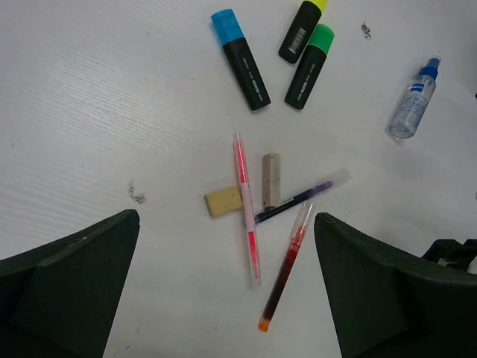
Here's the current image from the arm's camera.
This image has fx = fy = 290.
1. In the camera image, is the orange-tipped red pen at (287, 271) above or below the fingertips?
Below.
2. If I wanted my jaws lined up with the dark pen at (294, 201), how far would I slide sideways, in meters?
0.069 meters right.
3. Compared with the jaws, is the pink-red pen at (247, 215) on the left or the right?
Right.
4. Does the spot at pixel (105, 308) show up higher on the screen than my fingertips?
No.
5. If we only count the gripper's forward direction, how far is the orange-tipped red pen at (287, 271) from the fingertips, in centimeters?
4.0 centimeters.
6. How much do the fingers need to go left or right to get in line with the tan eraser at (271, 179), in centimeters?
4.1 centimeters right.
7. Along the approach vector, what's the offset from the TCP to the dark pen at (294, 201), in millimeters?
103 millimeters.
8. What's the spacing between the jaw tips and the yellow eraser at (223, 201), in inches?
5.2 inches.
